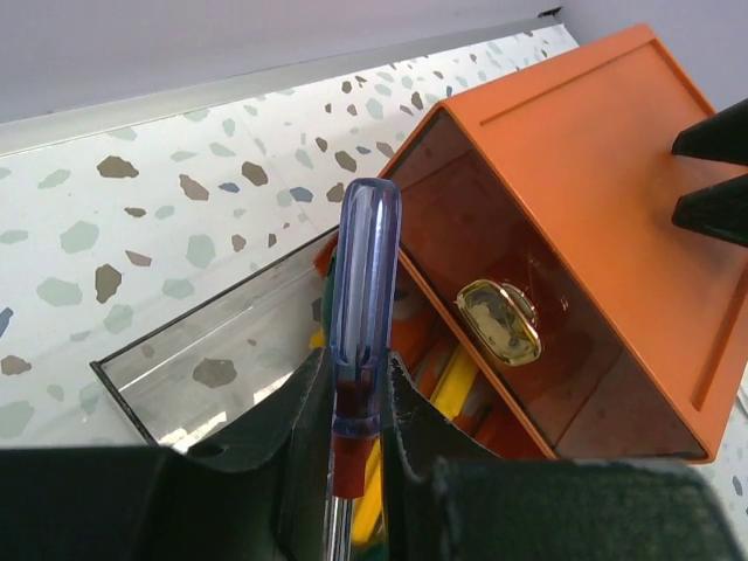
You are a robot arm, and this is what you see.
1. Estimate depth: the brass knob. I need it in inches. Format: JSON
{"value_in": 7.3}
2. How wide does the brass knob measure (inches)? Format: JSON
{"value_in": 1.1}
